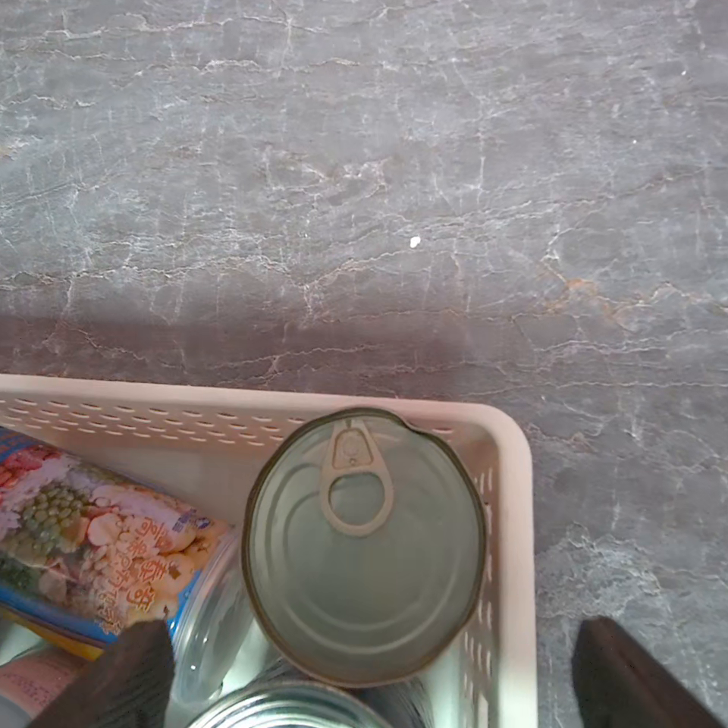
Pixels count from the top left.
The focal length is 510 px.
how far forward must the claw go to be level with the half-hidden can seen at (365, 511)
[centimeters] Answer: roughly 5.7 centimeters
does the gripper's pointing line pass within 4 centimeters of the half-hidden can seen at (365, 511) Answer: yep
